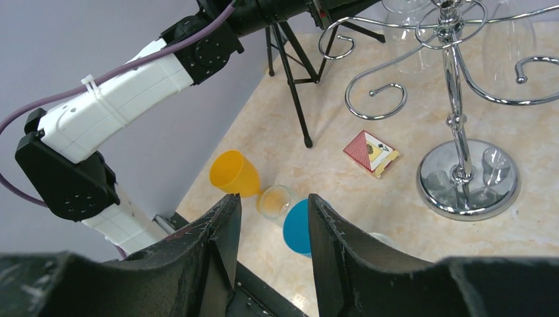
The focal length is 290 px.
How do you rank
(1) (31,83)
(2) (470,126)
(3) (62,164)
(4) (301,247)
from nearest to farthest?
1. (3) (62,164)
2. (4) (301,247)
3. (2) (470,126)
4. (1) (31,83)

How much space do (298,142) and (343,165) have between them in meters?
0.148

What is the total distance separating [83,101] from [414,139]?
21.76 inches

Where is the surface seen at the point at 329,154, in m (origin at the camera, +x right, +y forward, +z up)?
(0.114, 0.656, 0.014)

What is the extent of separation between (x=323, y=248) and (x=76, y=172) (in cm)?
35.7

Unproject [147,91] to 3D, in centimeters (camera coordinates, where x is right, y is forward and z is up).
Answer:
(-16.2, 34.7, 8.4)

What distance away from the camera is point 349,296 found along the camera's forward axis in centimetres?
6.5

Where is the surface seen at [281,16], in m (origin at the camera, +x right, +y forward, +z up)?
(0.003, 0.350, 0.177)

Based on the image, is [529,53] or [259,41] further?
[259,41]

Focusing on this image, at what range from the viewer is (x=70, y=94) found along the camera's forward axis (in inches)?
14.37

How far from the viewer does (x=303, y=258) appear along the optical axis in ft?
1.839

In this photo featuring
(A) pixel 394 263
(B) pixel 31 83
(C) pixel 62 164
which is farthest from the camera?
(B) pixel 31 83

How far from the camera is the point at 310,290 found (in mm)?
524

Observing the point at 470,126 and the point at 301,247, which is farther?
the point at 470,126

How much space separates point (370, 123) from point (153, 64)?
0.467m

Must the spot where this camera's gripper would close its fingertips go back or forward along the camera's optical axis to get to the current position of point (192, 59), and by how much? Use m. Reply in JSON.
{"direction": "forward", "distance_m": 0.195}

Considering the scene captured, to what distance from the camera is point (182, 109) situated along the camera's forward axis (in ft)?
2.753

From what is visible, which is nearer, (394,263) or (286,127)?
(394,263)

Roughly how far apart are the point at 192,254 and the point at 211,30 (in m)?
0.315

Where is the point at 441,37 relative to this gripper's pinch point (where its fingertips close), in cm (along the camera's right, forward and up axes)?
(14.6, 9.9, 12.9)

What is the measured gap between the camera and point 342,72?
2.523 feet

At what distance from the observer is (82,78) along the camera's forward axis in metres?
0.645

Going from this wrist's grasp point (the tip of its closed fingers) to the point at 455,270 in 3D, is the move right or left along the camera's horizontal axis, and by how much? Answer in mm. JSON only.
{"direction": "right", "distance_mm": 25}

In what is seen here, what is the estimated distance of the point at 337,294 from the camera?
3.01 inches

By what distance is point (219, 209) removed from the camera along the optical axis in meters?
0.116

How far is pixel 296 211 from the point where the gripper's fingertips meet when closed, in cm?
28.6

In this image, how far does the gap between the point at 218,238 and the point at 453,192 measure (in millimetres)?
484
